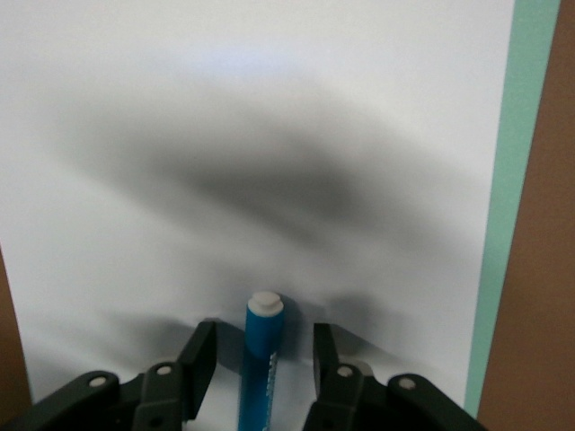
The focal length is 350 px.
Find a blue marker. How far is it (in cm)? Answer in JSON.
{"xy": [264, 318], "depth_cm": 14.5}
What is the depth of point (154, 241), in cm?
14.9
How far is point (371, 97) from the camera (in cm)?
13.3
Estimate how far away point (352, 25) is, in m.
0.127
